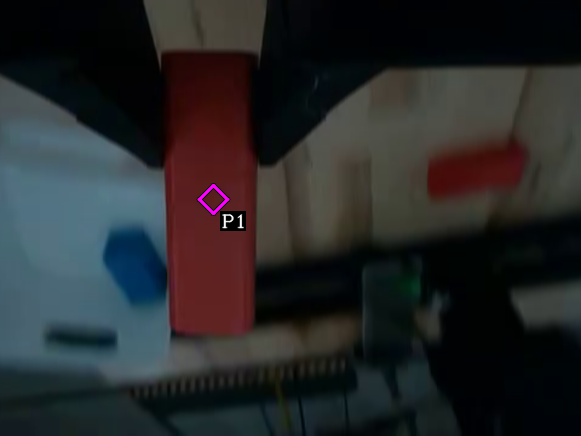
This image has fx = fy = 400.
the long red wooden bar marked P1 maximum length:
71 millimeters.
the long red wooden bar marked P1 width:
22 millimeters.
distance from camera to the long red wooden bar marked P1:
96 millimeters.
